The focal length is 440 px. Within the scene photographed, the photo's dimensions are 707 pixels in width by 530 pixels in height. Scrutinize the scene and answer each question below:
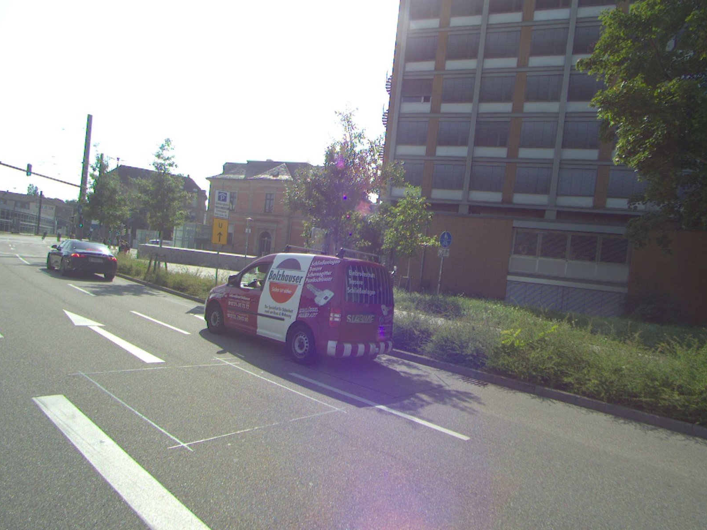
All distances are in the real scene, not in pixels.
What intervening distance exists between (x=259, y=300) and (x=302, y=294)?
1113 mm

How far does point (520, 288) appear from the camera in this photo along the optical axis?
24053 mm

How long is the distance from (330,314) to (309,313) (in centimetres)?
42

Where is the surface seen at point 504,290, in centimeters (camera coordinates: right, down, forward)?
(842, 138, 2426)

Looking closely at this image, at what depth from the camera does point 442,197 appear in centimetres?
3795

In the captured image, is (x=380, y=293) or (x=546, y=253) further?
(x=546, y=253)

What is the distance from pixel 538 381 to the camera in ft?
23.3

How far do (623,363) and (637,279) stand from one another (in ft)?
58.8

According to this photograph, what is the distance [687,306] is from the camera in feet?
69.1

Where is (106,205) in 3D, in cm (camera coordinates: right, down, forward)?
(-1572, -366, 2784)

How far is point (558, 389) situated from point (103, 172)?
96.8 feet

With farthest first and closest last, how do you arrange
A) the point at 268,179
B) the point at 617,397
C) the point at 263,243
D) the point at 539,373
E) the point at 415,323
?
1. the point at 263,243
2. the point at 268,179
3. the point at 415,323
4. the point at 539,373
5. the point at 617,397

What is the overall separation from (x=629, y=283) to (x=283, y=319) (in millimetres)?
21014

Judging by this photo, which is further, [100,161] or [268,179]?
[268,179]

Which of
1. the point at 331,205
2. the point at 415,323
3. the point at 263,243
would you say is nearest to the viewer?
the point at 415,323

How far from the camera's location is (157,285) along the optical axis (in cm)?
1713

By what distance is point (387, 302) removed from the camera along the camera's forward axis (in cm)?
712

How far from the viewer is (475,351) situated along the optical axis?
26.1 feet

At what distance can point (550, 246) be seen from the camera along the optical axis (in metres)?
23.7

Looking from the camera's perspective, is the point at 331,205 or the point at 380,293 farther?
the point at 331,205

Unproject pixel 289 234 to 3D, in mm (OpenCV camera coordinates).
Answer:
(-8133, -3730, 55576)

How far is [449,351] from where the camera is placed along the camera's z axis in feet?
27.4

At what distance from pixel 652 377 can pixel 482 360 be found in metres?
2.53
